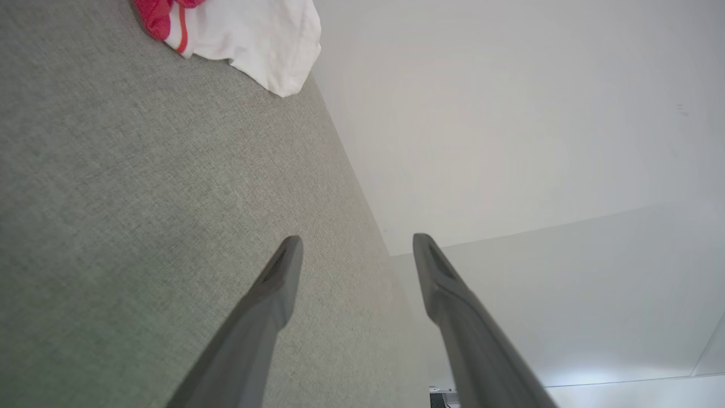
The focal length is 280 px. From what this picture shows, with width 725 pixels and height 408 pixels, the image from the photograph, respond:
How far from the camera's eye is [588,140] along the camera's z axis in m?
0.582

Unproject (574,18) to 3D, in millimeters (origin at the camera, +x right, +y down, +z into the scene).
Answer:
(369, -304, 459)

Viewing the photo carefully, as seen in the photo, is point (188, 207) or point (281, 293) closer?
point (281, 293)

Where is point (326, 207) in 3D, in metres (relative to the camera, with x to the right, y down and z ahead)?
(-0.034, 0.012, 0.281)

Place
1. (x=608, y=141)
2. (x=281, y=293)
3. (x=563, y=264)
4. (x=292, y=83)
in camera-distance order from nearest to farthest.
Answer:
(x=281, y=293) < (x=292, y=83) < (x=608, y=141) < (x=563, y=264)

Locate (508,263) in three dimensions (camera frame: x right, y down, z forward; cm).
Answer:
(44.4, 20.4, 82.4)

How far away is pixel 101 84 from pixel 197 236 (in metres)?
0.081

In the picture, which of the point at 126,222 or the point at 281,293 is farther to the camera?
the point at 126,222

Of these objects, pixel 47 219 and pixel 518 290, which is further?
pixel 518 290

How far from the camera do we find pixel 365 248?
1.186 feet

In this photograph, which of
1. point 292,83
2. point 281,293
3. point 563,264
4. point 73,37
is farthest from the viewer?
point 563,264

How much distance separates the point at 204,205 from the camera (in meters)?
0.154

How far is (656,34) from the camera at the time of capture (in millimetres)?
451

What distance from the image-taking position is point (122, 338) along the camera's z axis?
4.30 inches

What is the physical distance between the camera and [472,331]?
66mm

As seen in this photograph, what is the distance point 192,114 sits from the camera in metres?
0.160

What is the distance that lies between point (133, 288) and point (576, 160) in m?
0.772

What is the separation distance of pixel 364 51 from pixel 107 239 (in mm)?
535

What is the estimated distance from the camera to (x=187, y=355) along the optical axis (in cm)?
13.1

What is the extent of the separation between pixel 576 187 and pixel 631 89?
9.07 inches

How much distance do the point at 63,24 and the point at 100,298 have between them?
11.5 centimetres

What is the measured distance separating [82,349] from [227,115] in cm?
14.1

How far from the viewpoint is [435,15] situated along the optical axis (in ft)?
1.601
